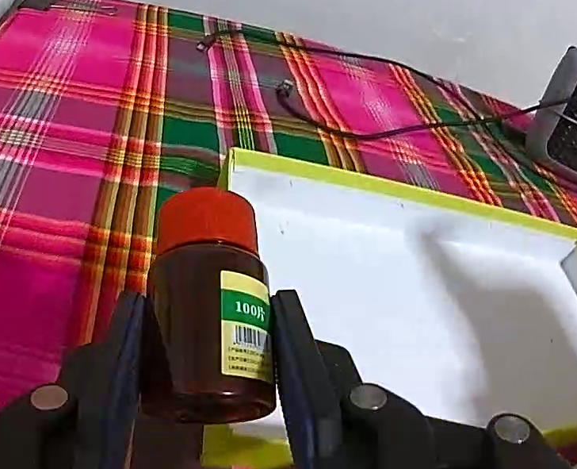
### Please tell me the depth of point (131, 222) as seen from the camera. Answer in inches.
9.1 inches

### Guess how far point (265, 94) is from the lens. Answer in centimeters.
37.5 centimeters

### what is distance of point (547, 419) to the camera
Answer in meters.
0.227 meters

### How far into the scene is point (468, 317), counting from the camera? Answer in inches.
10.3 inches

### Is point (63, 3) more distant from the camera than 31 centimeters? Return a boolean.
true

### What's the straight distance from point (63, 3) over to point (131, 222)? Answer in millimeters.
304 millimeters

